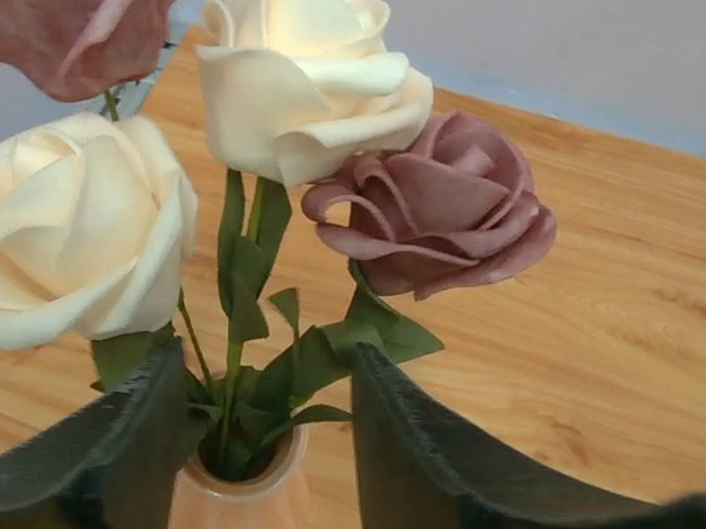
Query: Which direction, right or left, gets the vase over to the white rose at 74,236?
A. left
B. right
Result: A.
Query: Is the dusty purple rose at 454,227 out of reach for the gripper fingertips if they can only go 8 centimetres in a straight line?
A. Yes
B. No
Result: B.
Query: To get the vase over to the white rose at 74,236, would it have to move closer to the camera or farther from the camera?
A. closer
B. farther
Result: A.
Query: For moving the dusty purple rose at 454,227 to the vase, state the direction in the image: up or down.
A. up
B. down
Result: B.
Query: Toward the white rose at 74,236 in the image: is the vase moved up or down?
A. up
B. down
Result: A.
